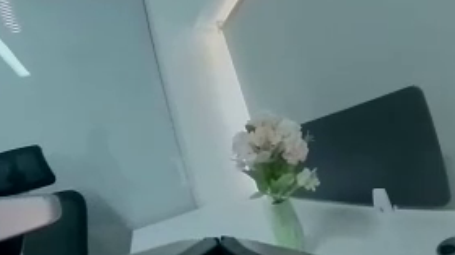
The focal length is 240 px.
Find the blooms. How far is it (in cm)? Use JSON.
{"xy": [272, 145], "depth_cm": 36.6}
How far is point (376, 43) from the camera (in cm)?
58.8
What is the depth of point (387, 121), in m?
0.441
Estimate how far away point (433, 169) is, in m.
0.370
